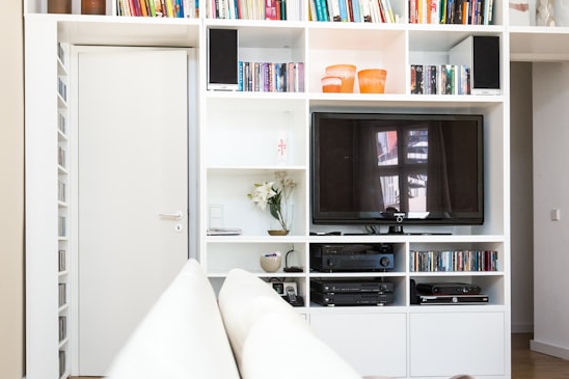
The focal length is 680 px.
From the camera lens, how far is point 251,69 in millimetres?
4331

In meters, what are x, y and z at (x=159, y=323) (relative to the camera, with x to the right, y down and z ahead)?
(-0.14, 0.15, 0.75)

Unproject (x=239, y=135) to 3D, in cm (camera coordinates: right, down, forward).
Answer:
(-31, -37, 464)

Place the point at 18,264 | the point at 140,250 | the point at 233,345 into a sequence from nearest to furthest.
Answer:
1. the point at 233,345
2. the point at 18,264
3. the point at 140,250

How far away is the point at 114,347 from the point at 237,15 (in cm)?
232

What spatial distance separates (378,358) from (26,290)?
215 cm

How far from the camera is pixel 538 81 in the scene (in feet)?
17.9

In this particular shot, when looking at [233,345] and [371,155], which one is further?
[371,155]

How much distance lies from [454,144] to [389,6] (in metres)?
1.00

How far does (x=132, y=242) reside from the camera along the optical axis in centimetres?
455

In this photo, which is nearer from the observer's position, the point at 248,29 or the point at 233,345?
the point at 233,345

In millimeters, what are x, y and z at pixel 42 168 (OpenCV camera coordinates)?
(-1440, -122, 4019)

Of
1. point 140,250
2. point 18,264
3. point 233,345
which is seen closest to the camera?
point 233,345

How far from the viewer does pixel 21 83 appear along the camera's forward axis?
3990mm

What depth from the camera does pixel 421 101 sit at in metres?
4.41

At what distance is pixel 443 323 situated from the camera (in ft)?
14.0

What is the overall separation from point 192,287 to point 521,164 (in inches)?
220

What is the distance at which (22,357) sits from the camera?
12.9 ft

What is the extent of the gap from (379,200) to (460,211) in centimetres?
54

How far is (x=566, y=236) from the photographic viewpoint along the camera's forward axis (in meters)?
5.08

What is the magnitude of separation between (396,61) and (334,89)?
0.46m

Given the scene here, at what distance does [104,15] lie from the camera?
426 centimetres
